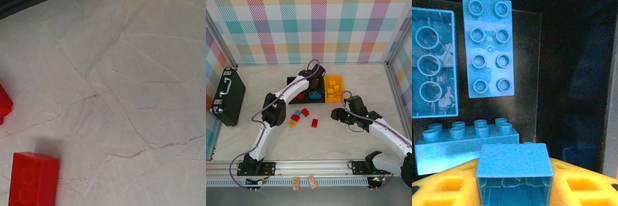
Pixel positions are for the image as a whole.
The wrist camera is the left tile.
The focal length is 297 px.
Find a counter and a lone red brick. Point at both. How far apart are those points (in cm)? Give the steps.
Counter: pixel (204, 76), depth ~ 17.7 cm
Lone red brick: pixel (32, 185), depth ~ 22.9 cm
Difference in the image plane ~ 13.3 cm
Depth difference = 22.9 - 17.7 = 5.2 cm
Straight-line distance = sqrt(difference in the image plane**2 + depth difference**2) = sqrt(13.3**2 + 5.2**2) = 14.3 cm
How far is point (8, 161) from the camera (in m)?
0.275
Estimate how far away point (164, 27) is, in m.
0.190
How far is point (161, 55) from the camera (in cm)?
19.1
